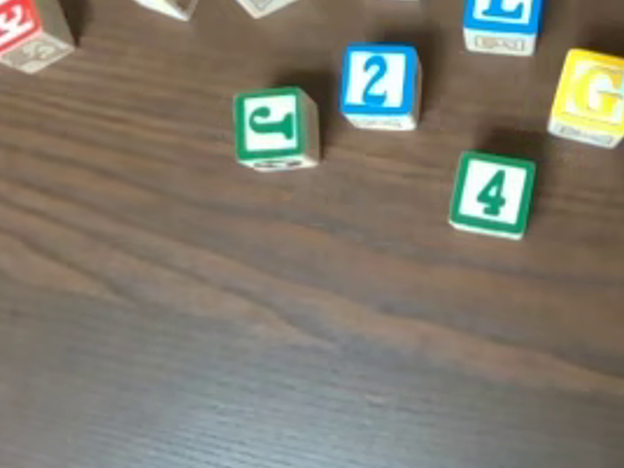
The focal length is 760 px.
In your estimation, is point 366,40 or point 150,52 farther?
point 150,52

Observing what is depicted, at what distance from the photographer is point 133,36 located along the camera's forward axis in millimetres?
375

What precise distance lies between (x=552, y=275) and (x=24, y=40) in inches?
10.32

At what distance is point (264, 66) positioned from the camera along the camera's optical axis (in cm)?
35.8

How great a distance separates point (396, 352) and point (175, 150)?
142 millimetres

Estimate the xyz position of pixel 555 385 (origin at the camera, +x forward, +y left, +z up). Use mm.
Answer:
(317, -104, -64)

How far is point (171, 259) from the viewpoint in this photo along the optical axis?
14.27 inches

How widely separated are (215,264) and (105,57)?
11.8cm

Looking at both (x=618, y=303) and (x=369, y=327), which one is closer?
(x=618, y=303)

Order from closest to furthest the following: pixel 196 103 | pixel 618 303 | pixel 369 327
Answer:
pixel 618 303, pixel 369 327, pixel 196 103

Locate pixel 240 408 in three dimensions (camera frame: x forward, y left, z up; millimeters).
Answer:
(349, 32, -79)

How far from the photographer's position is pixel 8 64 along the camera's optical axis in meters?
0.369

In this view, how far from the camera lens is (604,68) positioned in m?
0.291

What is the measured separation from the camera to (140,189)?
36.8cm

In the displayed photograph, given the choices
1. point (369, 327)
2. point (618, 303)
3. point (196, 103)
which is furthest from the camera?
point (196, 103)

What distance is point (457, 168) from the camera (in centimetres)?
33.3

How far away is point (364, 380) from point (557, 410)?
84 millimetres

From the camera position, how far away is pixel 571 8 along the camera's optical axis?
325 millimetres

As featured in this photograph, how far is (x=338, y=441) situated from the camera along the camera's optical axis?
0.338m

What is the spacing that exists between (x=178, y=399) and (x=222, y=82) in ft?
0.492

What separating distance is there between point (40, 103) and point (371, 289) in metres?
0.191

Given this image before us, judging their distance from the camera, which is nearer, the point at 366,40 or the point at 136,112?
the point at 366,40

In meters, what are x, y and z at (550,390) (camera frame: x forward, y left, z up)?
(0.318, -0.102, -0.066)
